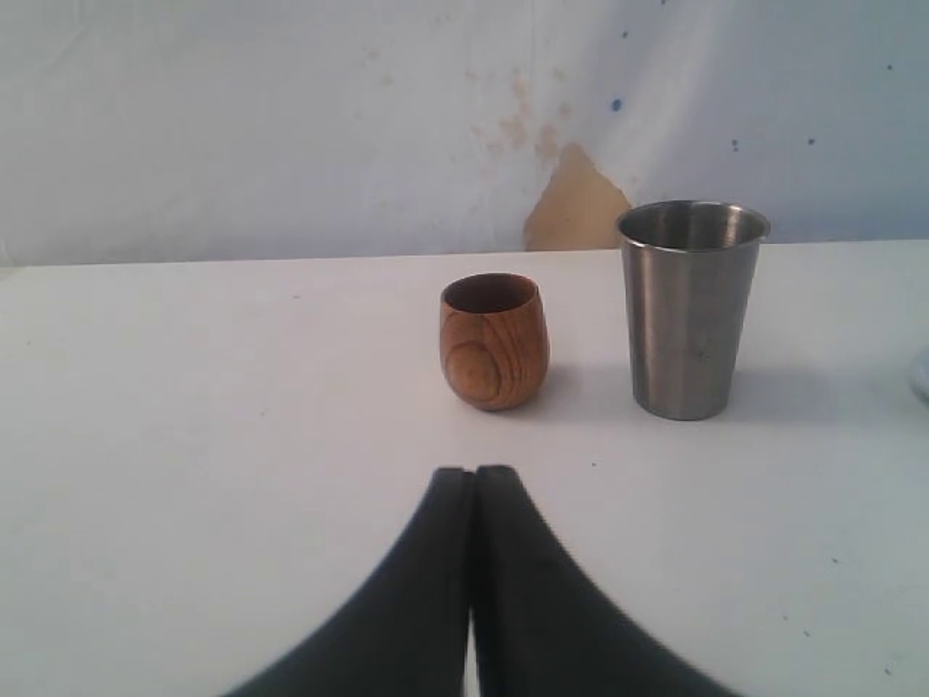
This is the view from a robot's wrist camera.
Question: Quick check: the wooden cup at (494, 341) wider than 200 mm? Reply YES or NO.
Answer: NO.

